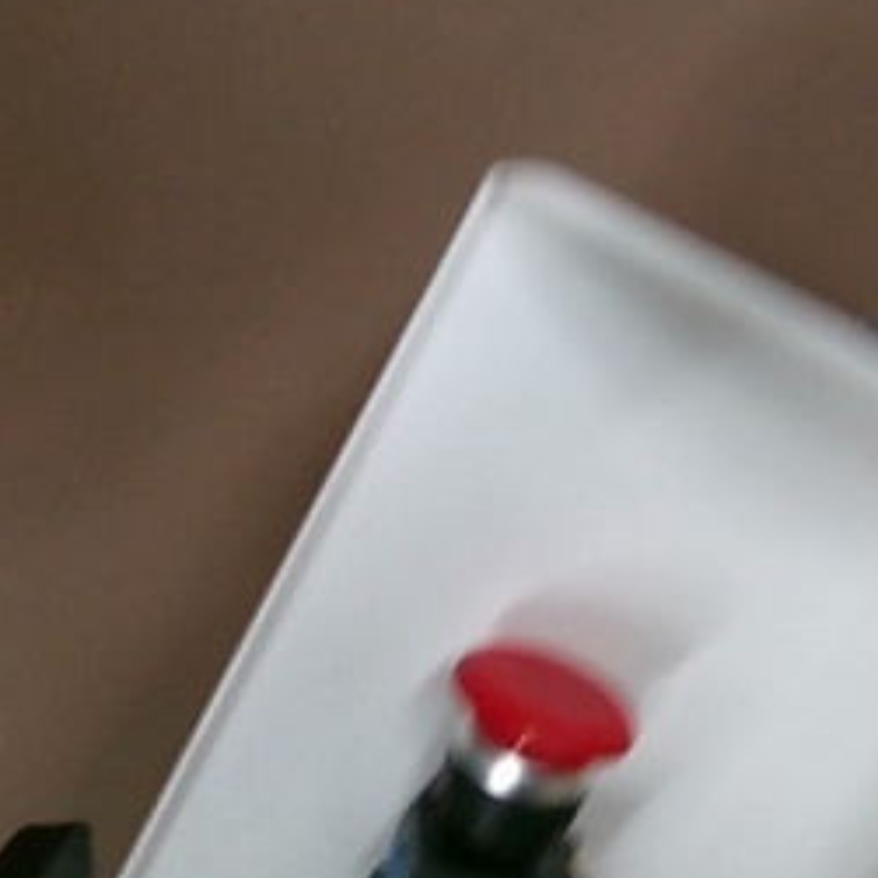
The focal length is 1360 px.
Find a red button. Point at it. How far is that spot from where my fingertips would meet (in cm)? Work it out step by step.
Where the fingertips would meet: pixel (495, 841), depth ≈ 16.4 cm
Red button: pixel (543, 708), depth ≈ 26.8 cm
Forward = object depth − fingertip depth = 26.8 − 16.4 = 10.4 cm
Right of the fingertips ≈ 0.3 cm
Down from the fingertips ≈ 1.2 cm
Distance = √(forward² + right² + down²) = √(10.4² + 0.3² + 1.2²) = 10.5 cm
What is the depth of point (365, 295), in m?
0.422
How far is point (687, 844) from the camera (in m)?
0.298
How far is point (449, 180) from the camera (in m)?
0.418
